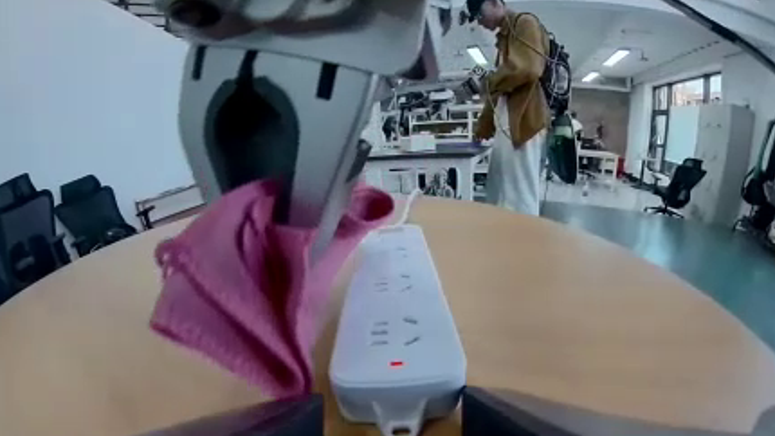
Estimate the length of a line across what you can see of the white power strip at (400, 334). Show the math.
Real span ≈ 4.9 cm
Endpoints: (332, 357), (453, 317)
Span in pixels = √((453 − 332)² + (357 − 317)²) = 127 px
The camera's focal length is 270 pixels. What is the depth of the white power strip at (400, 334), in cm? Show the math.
Depth = focal length × real span / span in pixels = 270 × 4.9 / 127 = 10.4 cm
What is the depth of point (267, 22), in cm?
9.6
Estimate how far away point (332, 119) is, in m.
0.111
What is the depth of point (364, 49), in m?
0.099
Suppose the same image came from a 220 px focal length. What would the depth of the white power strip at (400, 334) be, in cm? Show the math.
Depth = focal length × real span / span in pixels = 220 × 4.9 / 127 = 8.5 cm
